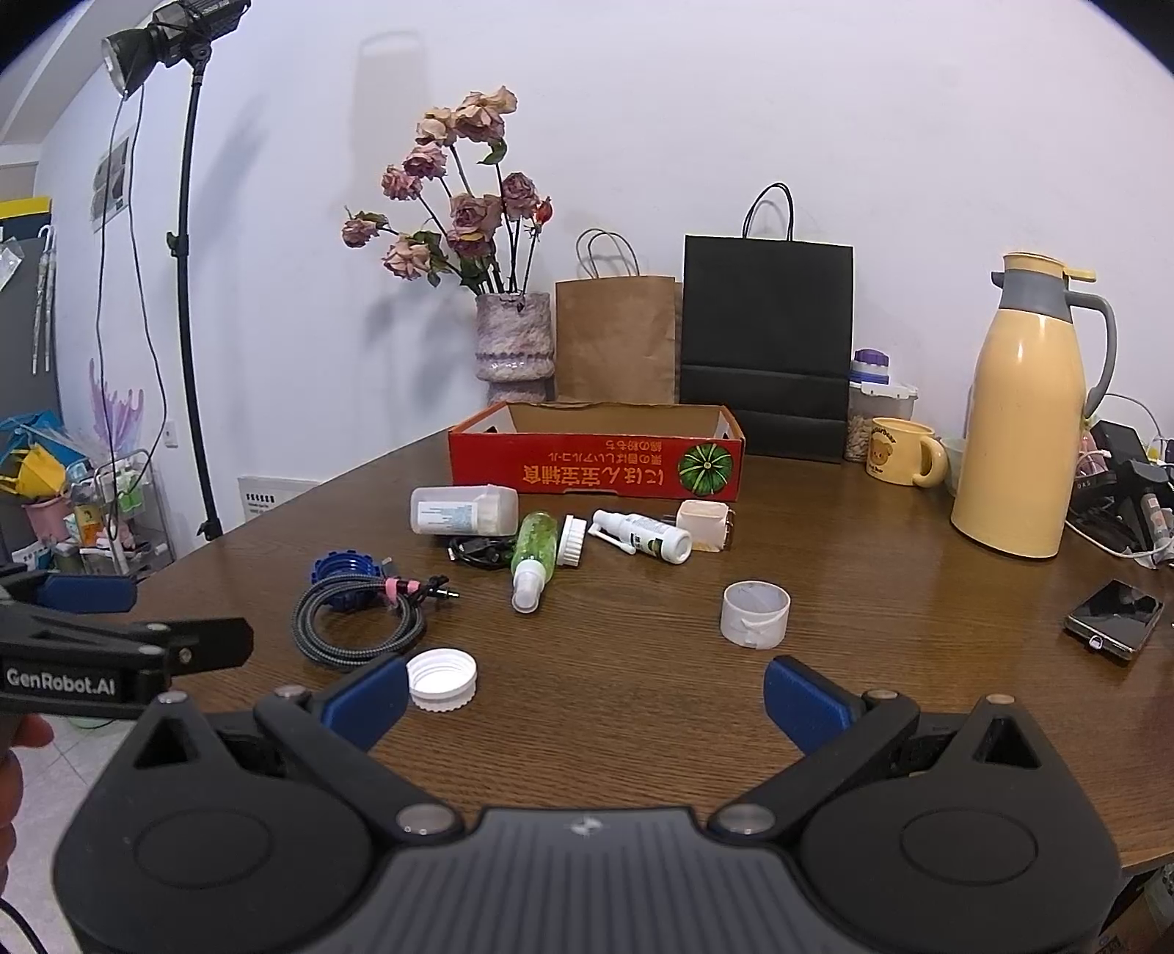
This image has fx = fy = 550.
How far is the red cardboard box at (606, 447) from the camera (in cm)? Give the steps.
Actual size ~ 32.6 cm
Edge pixels: (449, 441), (743, 454)
Size in pixels = sqrt((743 - 449)**2 + (454 - 441)**2) = 294 px
Distance = focal length * actual size / size in pixels = 550 * 32.6 / 294 = 61.0 cm
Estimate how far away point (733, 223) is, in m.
0.78
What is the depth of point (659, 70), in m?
0.69
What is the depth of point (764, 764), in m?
0.24
